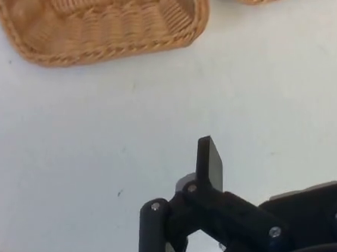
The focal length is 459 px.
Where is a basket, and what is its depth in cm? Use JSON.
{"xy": [106, 26], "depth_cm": 48.0}
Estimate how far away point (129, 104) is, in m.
0.57
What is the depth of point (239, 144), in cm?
62.6
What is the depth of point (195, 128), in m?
0.60
